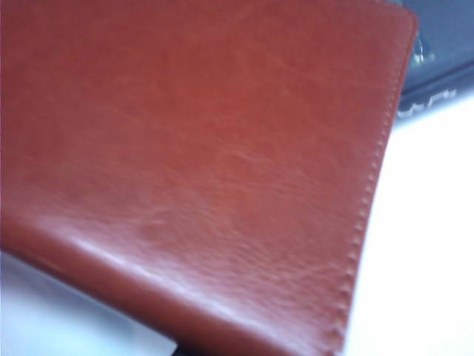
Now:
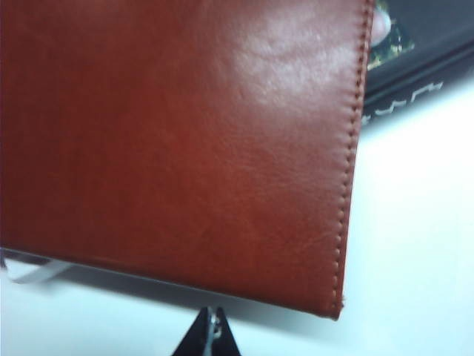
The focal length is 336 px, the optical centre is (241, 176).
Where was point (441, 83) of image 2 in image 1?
[455, 91]
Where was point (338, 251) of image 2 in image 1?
moved
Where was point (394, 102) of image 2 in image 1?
[414, 106]
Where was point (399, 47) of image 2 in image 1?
[421, 56]
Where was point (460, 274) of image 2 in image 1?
[465, 261]
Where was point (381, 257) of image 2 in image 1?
[394, 244]
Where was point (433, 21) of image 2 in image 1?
[451, 36]
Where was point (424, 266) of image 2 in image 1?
[432, 253]
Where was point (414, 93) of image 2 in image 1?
[431, 98]
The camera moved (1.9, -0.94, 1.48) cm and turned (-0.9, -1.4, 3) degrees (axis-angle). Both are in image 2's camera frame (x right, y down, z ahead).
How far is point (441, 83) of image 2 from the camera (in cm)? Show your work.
In image 1: (455, 91)
Lens distortion: small
Corrected for the turn = (455, 91) rotated by (0.9, 1.4, -3) degrees = (463, 72)
Disparity in x = 463 - 441 = 22 px
Pixels from centre = 463 - 241 = 222 px
Depth = (focal length · move right - pixels from centre · move ahead) / disparity = (336 · 1.9 - 222 · 1.48) / 22 = (638.4 - 328.56) / 22 = 309.84 / 22 = 14.1 cm
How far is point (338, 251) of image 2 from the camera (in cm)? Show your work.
In image 1: it moved, so can't triangulate
Estimated depth ≈ 11.0 cm
